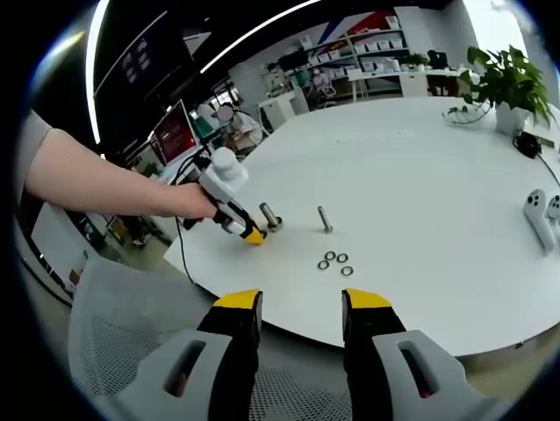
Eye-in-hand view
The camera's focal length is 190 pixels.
farther from camera: the surface at (428, 222) than the surface at (166, 246)? Yes or no?
Answer: no
How far into the scene is the surface at (363, 134), counting from the camera? A rough figure will do.
Answer: around 23 inches
Quick one: depth of the surface at (222, 250)? A rough figure will do.
Answer: around 17 inches
What is the depth value of the surface at (303, 76)? A rough figure will do.
Answer: around 137 inches
Tell me the distance between the camera and the surface at (188, 313). A rough figure will do.
Answer: around 13 inches
Compute the depth of the surface at (425, 315) in camera coordinates. A rough figure will do.
Answer: around 6 inches
